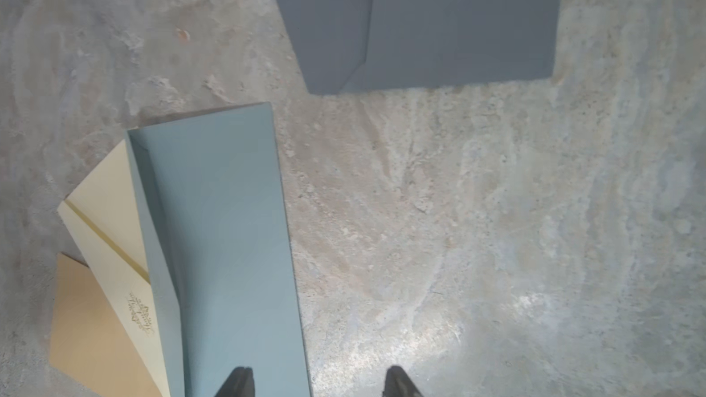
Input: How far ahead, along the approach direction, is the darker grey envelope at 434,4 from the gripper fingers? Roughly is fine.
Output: Approx. 13 centimeters.
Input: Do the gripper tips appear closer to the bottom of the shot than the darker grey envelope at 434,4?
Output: Yes.
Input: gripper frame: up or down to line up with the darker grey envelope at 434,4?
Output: Up.
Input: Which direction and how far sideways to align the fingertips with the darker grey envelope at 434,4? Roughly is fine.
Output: Right 6 centimeters.
